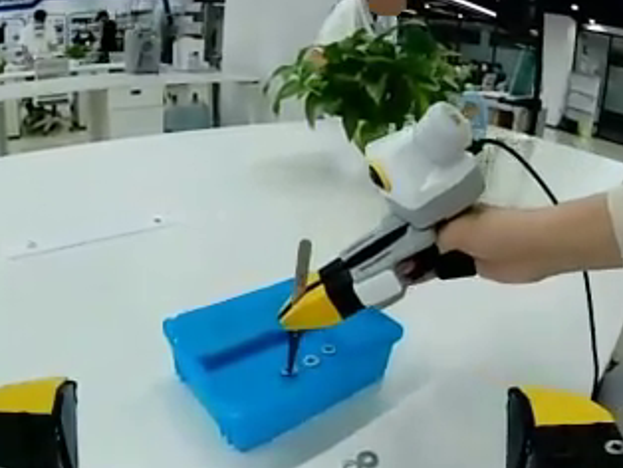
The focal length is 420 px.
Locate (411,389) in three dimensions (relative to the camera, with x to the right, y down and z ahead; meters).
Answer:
(0.088, 0.138, 0.344)

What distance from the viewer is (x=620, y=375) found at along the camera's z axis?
0.332m

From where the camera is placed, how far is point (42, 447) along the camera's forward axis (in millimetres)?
66

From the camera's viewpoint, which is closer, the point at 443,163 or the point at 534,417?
the point at 534,417

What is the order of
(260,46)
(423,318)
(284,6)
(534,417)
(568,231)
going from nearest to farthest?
(534,417), (568,231), (423,318), (284,6), (260,46)

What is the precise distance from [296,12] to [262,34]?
0.347 meters

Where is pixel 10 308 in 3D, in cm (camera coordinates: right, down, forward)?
(-32.7, 9.3, 37.0)

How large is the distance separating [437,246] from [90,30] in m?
6.149

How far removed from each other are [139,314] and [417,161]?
0.313 meters

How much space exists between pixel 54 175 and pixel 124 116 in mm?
1998

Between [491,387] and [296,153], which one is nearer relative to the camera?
[491,387]

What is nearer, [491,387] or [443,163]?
[443,163]

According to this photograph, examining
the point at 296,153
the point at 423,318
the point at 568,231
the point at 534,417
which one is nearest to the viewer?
the point at 534,417

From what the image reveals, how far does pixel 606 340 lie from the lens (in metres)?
0.391

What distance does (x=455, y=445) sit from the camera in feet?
0.935

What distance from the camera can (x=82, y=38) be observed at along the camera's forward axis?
471.7 centimetres

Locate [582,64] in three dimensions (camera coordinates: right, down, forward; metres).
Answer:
(3.947, -2.300, 4.741)

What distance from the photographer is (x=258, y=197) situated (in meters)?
0.733

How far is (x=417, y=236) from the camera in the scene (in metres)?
0.286

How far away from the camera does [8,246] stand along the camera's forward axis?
1.583 ft

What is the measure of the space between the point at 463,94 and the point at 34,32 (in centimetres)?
552.3

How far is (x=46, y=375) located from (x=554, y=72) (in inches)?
253.86

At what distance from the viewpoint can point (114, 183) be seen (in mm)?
741
